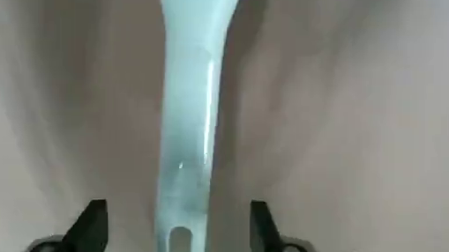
lateral offset of the brush near (x=197, y=63) from the gripper fingers? Reply in plain English.
=> Approximately 0.008 metres to the right.
Self-check: in my camera frame, up or down to aim at the brush near (x=197, y=63)? Reply in plain English.
=> Shift up, then it points at the brush near (x=197, y=63).
